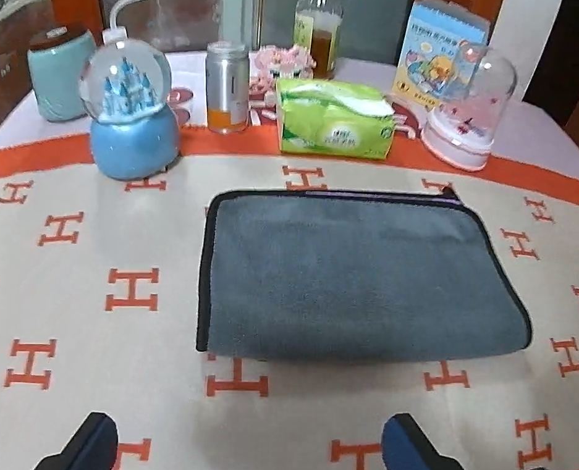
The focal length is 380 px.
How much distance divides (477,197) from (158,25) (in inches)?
25.63

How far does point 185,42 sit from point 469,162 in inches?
22.77

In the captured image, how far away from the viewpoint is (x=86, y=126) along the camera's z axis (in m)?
0.470

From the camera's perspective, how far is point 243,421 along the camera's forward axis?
24.1cm

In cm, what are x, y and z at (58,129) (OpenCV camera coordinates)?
(-32.3, -17.2, 46.7)

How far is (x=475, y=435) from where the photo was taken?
251 millimetres

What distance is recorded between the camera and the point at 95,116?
341 millimetres

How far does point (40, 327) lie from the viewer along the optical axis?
267mm

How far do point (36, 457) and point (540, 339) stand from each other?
470 millimetres

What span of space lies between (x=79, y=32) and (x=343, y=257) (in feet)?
1.544

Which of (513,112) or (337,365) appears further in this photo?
(513,112)

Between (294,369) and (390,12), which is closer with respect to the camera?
(294,369)

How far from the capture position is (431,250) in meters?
0.360

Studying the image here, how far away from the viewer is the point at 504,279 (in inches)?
13.20

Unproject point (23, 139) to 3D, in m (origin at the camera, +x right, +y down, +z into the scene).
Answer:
(-0.381, -0.166, 0.453)

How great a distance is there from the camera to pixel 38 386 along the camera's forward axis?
23.2cm

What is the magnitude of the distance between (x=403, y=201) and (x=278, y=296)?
190 millimetres

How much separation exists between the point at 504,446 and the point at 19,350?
0.421 metres

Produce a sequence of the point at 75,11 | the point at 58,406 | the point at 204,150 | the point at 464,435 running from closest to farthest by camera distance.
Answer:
1. the point at 58,406
2. the point at 464,435
3. the point at 204,150
4. the point at 75,11

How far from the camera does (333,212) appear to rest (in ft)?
1.235

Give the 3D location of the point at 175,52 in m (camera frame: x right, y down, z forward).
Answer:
(-0.221, -0.394, 0.710)

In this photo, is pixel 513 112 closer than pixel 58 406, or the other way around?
pixel 58 406

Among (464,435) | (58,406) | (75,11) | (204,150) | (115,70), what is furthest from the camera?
(75,11)
